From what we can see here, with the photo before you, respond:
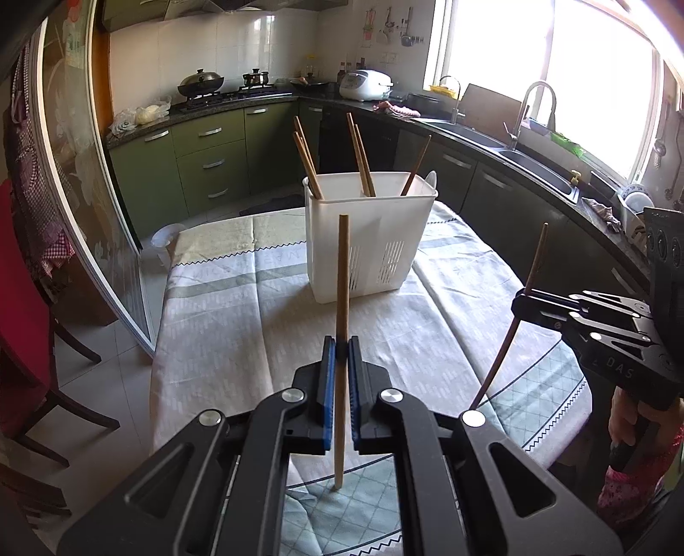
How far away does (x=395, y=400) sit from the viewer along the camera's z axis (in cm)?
7.5

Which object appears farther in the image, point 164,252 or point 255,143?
point 255,143

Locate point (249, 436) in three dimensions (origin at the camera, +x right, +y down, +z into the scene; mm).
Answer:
(-25, 42, 59)

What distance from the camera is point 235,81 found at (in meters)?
1.489

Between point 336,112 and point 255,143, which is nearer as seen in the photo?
point 336,112

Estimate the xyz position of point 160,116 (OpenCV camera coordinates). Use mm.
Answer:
(-1130, -1029, 1123)

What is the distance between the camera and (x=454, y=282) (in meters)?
0.401

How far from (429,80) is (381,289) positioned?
1.663 meters

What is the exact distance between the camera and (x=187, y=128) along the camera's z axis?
1147 millimetres

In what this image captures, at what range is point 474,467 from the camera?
0.048 metres

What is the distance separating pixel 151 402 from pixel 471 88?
1796mm

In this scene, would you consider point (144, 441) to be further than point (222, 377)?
Yes

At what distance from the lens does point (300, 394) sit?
7.9 cm

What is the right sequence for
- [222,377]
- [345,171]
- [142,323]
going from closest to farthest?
[222,377]
[142,323]
[345,171]

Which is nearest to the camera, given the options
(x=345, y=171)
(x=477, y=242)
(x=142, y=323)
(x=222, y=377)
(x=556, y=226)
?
(x=222, y=377)

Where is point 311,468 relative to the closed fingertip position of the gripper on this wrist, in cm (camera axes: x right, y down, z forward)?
(-2.8, 14.7, 7.7)

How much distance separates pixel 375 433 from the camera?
0.067 metres

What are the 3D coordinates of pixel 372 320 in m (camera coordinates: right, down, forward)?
(0.042, 0.052, 0.340)

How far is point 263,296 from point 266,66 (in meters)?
2.181

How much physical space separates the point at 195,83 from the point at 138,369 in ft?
5.315

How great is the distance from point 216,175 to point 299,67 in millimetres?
1273

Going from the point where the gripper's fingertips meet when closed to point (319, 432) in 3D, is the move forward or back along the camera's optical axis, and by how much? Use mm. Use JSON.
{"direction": "back", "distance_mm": 63}

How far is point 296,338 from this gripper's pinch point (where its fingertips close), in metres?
0.193

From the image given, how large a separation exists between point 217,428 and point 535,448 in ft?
1.173

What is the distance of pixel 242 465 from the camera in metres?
0.048

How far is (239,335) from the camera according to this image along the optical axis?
30.6 centimetres

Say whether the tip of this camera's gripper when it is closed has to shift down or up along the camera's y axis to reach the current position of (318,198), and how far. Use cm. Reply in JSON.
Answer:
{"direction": "up", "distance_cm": 11.1}
